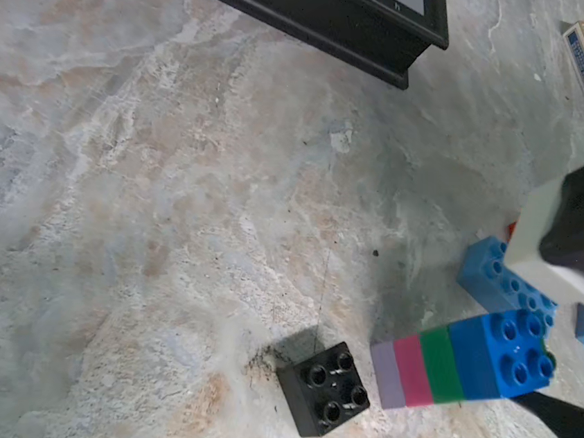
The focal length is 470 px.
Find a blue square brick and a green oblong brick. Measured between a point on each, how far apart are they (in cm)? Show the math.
Blue square brick: pixel (502, 361), depth ≈ 19.5 cm
Green oblong brick: pixel (438, 349), depth ≈ 21.5 cm
Offset across the image ≈ 2.1 cm
Depth offset = 21.5 - 19.5 = 2.0 cm
Distance = √(offset across the image² + depth offset²) = √(2.1² + 2.0²) = 2.9 cm
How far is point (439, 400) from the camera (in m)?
0.215
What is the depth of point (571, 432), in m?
0.210
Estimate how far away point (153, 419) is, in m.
0.194
